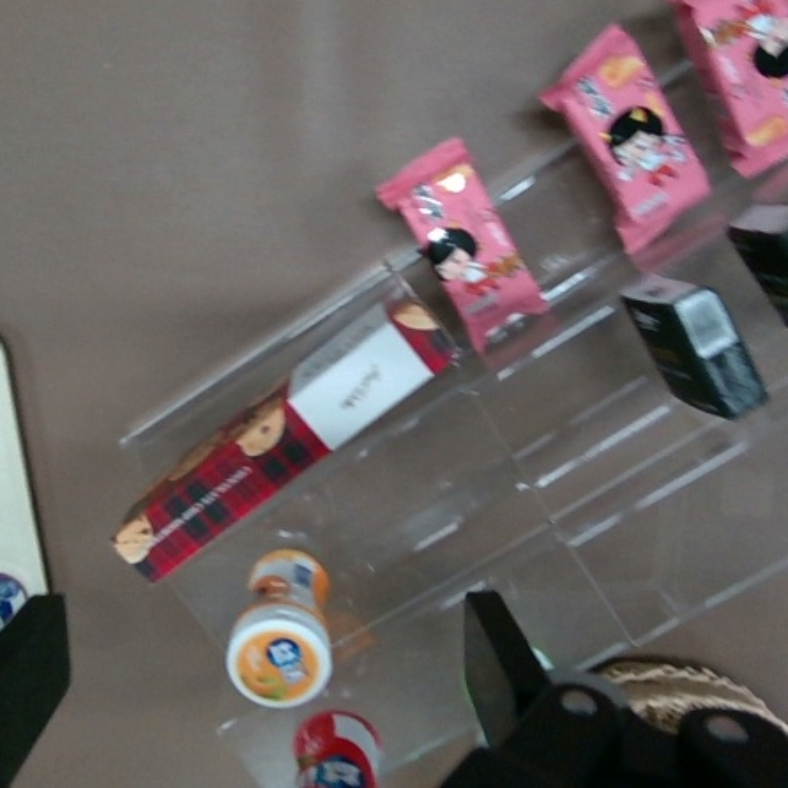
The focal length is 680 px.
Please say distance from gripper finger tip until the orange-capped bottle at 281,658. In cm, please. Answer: about 22.7 cm
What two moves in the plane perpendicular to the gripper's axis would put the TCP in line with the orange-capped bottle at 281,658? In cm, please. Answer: left by 0.9 cm and down by 12.6 cm
